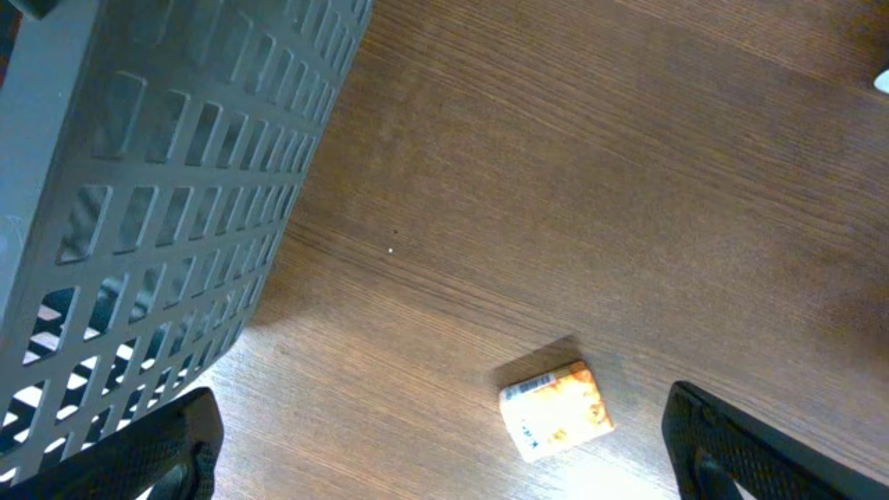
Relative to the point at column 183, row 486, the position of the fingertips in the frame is higher.
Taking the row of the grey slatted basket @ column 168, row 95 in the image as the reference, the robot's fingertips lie below it.
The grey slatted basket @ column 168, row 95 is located 138 mm from the end effector's fingertips.
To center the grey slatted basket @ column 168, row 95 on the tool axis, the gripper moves 93 mm left and 53 mm up.
